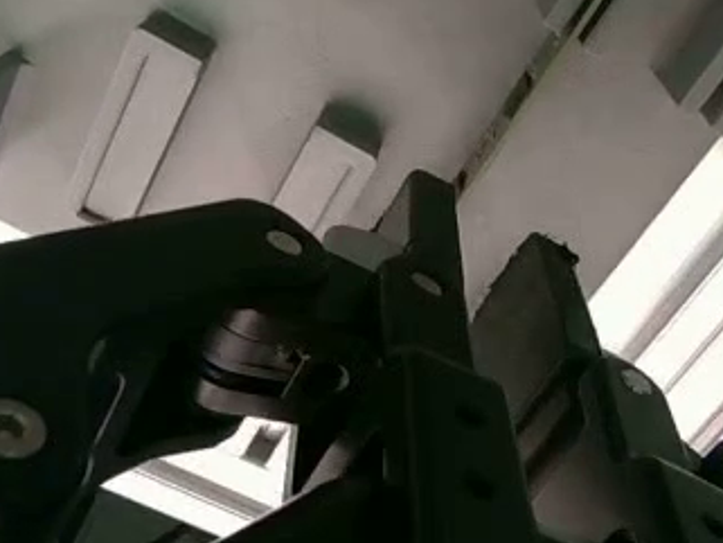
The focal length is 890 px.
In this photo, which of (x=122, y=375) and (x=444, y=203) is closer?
(x=122, y=375)

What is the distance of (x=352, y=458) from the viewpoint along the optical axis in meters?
0.097

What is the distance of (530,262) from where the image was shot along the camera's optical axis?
147mm

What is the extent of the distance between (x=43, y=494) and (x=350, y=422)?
4.1 cm

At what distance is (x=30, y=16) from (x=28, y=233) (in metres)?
0.060

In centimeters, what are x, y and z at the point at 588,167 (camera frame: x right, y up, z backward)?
(5.9, 2.7, -22.8)

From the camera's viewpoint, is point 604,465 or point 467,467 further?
point 604,465

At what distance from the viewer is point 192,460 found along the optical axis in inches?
11.70

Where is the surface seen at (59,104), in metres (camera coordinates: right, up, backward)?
(-0.077, 0.042, -0.233)

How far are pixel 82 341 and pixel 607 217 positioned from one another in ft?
0.585

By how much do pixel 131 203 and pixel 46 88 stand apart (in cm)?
3.5

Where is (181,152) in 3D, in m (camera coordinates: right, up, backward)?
(-0.046, 0.031, -0.235)

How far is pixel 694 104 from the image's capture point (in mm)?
197

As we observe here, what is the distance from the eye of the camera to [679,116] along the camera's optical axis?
220mm

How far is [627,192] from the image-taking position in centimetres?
23.1

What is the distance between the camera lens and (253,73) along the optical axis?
0.735 ft

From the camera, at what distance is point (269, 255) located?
0.356 feet

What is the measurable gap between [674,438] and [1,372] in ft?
0.261

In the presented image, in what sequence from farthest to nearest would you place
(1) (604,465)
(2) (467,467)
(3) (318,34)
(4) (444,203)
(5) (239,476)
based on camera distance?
1. (5) (239,476)
2. (3) (318,34)
3. (4) (444,203)
4. (1) (604,465)
5. (2) (467,467)

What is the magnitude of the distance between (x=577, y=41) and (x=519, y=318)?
0.323 ft

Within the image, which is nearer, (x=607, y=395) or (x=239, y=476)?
(x=607, y=395)

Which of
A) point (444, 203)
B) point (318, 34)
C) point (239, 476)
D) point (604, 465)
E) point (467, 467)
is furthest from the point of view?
point (239, 476)

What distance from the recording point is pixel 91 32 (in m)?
0.223
